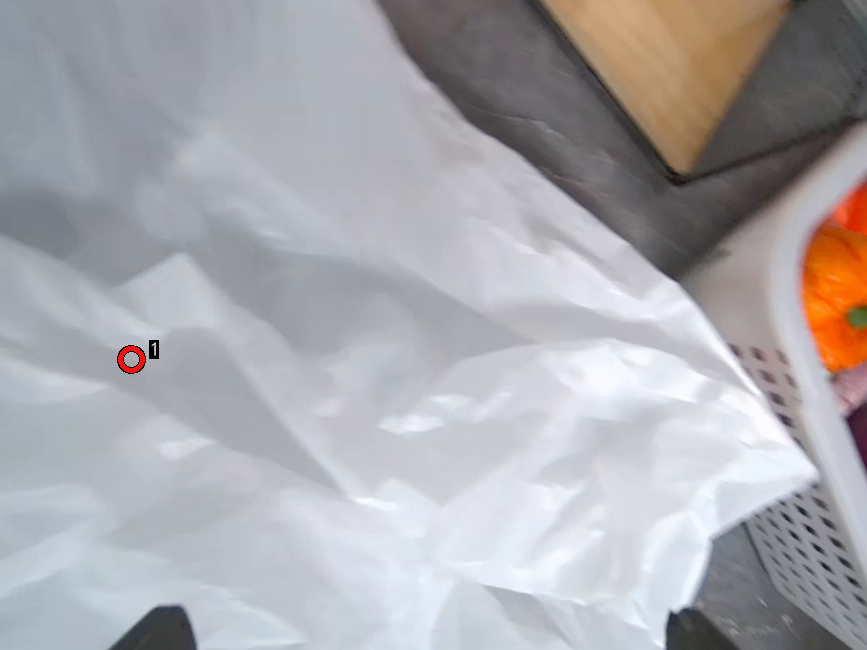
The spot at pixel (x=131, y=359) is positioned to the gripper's left.
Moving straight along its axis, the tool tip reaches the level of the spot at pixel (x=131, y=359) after 2.9 inches.
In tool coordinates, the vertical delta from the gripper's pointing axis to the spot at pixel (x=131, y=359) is 0.4 inches up.
